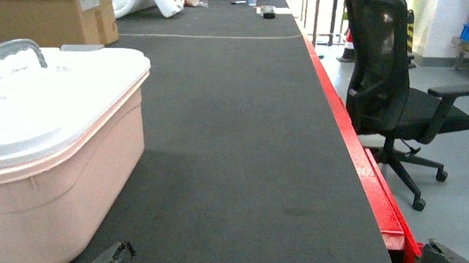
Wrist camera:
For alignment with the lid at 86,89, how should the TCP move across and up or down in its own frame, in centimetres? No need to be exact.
left by 18 / down by 4
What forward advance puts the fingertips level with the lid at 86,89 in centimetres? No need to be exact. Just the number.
29
